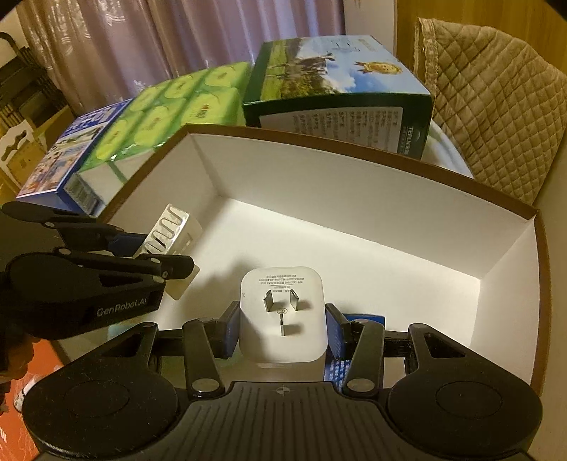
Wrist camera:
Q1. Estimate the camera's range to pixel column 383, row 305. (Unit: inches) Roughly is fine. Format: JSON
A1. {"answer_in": 9}

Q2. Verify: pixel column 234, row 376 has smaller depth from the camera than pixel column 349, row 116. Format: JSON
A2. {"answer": true}

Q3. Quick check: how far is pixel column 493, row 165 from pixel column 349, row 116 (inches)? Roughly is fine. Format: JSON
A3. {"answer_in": 17}

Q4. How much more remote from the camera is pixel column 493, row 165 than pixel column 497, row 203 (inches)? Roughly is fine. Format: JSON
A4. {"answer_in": 11}

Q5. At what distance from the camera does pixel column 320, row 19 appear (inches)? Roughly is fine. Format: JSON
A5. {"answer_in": 34}

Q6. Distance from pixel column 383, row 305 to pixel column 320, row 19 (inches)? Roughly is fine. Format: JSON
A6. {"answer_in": 50}

